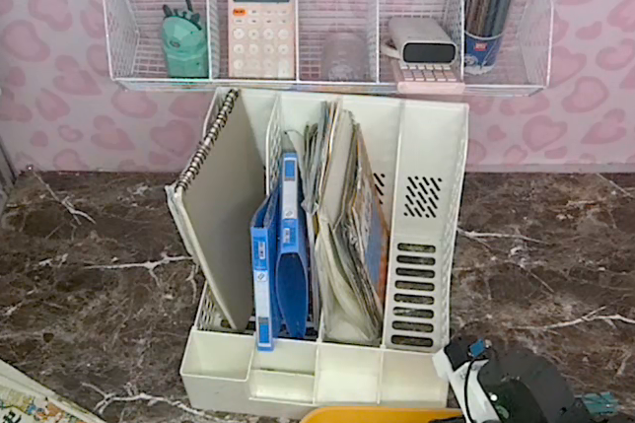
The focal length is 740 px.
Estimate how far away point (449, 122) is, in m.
0.949
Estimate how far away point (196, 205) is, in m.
0.841
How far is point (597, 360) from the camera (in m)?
1.003
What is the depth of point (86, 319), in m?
1.055
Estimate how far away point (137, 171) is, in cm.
124.8
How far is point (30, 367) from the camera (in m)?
1.003
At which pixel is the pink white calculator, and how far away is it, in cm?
(260, 27), 96.8 cm
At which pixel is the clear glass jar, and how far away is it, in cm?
(343, 55), 97.2 cm
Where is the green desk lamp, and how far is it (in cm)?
(184, 39), 92.4 cm
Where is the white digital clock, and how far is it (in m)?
(419, 45), 0.886 m
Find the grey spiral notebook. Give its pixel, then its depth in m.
(214, 191), 0.830 m
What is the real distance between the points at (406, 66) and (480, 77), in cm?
13.7
